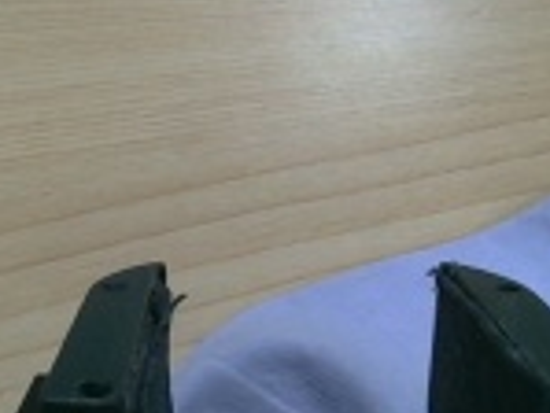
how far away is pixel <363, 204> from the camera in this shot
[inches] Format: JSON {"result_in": 7.3}
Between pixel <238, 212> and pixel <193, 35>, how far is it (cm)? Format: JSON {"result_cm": 6.2}
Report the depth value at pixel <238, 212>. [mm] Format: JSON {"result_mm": 180}
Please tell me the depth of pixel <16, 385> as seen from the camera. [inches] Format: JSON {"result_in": 5.7}
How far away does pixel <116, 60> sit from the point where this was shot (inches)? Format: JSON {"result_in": 8.2}
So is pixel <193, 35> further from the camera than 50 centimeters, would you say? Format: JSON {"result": false}
